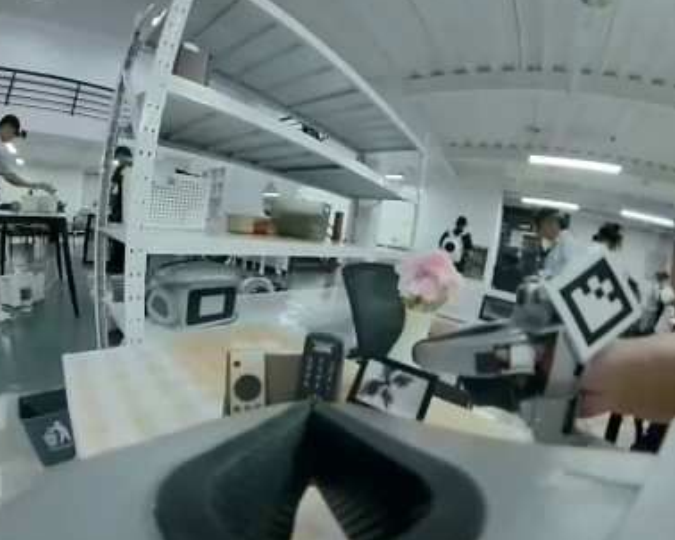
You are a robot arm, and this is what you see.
In camera coordinates, the remote control located at (322,363) has a depth of 0.33 m.
From the look of it, the spot at (488,263) is 4.83 m from the camera.
The spot at (93,88) sits 3.46 m from the camera.
Seen from the camera, of the spot at (525,118) and the spot at (341,204) the further one is the spot at (341,204).
Measured point to point, the spot at (427,286) and the remote control located at (322,363) are 0.25 m apart.
